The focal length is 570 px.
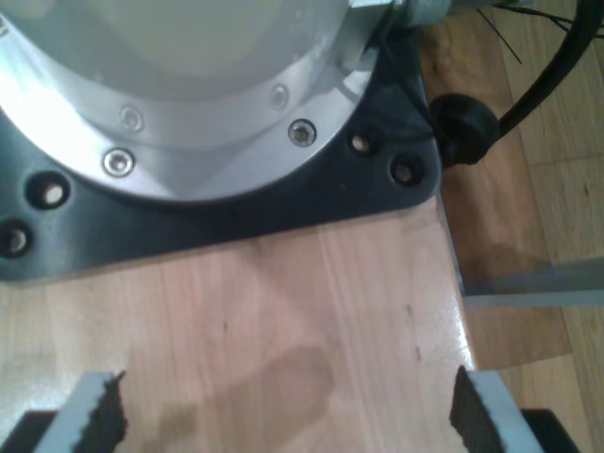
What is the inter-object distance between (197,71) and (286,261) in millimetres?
95

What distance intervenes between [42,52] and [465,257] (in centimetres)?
102.1

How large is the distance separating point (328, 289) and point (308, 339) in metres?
0.017

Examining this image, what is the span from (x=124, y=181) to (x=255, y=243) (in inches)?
1.69

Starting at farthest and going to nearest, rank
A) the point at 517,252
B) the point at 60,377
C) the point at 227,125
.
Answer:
the point at 517,252 > the point at 60,377 > the point at 227,125

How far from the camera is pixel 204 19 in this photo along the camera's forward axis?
78 mm

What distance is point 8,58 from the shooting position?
10.9 cm

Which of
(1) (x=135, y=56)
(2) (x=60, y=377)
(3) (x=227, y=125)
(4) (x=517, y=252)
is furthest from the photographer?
(4) (x=517, y=252)

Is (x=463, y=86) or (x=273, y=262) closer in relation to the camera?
(x=273, y=262)

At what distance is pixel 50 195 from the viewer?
0.556 feet

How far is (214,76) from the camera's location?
95 mm

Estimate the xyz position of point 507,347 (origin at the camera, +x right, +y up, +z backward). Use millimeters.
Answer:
(356, -204, -1012)

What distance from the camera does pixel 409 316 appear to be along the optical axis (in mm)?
183

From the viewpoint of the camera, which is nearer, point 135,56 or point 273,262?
point 135,56

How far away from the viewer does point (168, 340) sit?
172mm

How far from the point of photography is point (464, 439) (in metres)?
0.121

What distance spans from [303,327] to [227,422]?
0.117 feet

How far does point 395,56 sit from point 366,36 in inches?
1.79

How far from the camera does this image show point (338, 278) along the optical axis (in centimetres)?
18.1

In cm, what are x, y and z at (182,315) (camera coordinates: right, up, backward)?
(-3.6, -2.6, -17.3)

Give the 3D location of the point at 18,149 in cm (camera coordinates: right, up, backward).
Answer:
(-8.0, 2.3, -16.3)

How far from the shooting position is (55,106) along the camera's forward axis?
0.415 ft

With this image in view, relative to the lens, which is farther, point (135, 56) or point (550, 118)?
point (550, 118)
